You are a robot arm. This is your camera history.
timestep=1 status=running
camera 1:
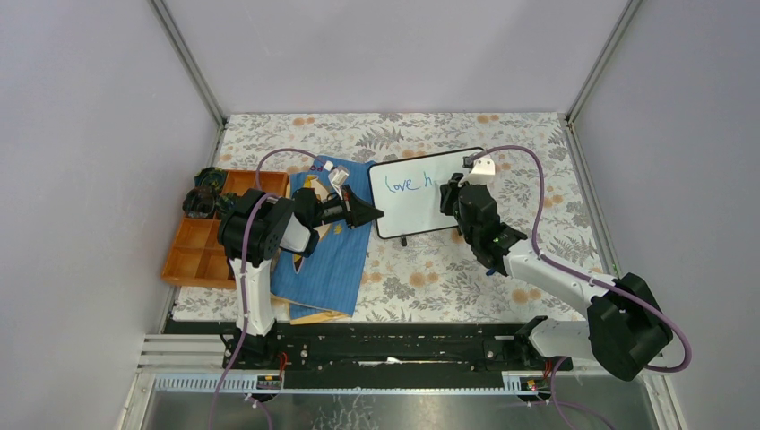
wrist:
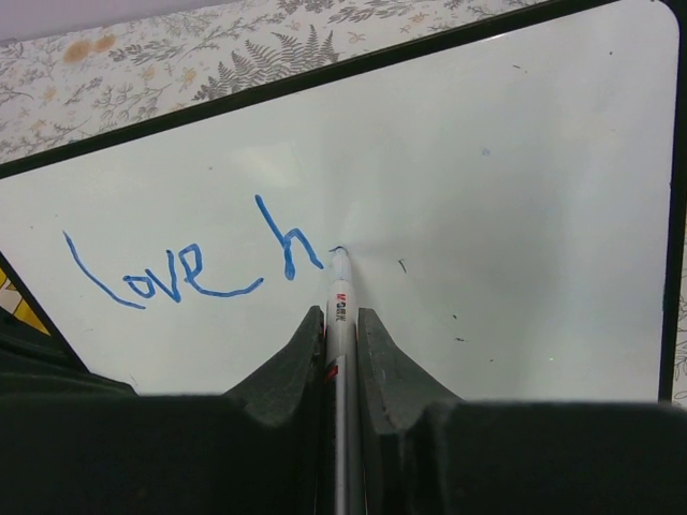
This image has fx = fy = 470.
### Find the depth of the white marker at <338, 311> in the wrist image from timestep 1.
Approx. 5.5 inches.

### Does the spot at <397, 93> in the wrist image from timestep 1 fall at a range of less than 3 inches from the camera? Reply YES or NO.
NO.

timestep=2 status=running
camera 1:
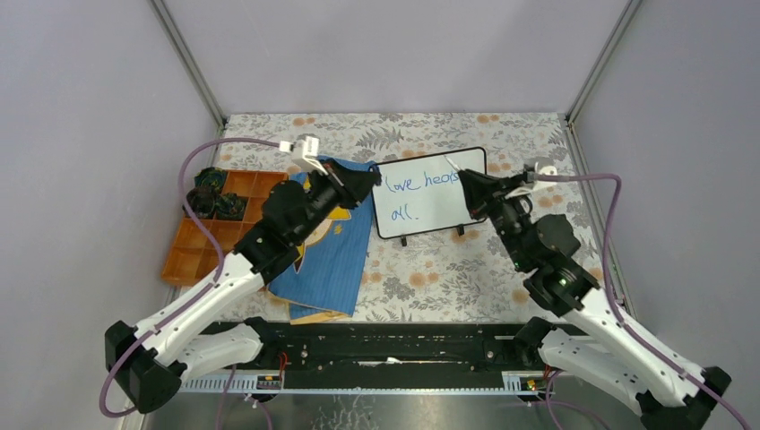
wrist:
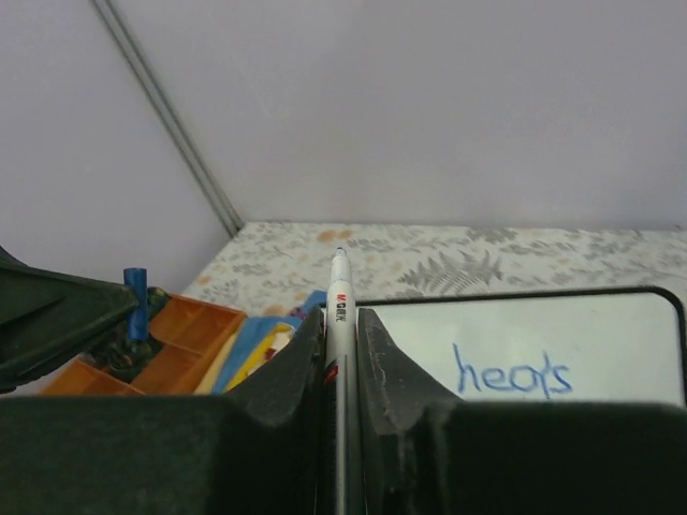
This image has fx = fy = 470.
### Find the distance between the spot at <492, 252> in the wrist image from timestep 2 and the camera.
Approx. 27.6 inches.

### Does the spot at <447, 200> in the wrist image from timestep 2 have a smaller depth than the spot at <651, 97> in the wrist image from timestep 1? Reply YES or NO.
NO.

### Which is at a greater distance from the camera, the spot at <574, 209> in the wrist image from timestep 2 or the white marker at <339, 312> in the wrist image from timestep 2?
The spot at <574, 209> in the wrist image from timestep 2.

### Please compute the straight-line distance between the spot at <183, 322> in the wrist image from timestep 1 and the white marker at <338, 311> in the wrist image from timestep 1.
Approx. 4.7 inches.

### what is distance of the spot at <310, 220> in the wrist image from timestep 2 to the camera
Approx. 37.3 inches.

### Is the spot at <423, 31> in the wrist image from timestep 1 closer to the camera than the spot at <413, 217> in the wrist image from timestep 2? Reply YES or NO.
YES.

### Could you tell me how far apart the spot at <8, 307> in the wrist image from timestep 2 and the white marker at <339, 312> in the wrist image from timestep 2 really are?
Approx. 7.8 inches.

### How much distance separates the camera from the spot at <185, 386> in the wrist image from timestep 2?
Approx. 24.7 inches.

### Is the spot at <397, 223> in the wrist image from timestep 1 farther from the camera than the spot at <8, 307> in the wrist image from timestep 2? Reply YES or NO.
NO.

